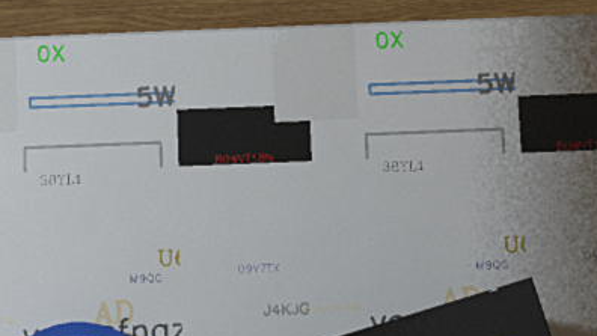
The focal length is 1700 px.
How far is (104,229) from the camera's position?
0.897 metres

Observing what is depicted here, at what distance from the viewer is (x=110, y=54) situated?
2.981 ft

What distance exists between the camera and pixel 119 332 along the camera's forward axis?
86.6cm

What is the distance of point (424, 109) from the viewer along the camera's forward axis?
2.976 ft

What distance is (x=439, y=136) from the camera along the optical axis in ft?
2.970
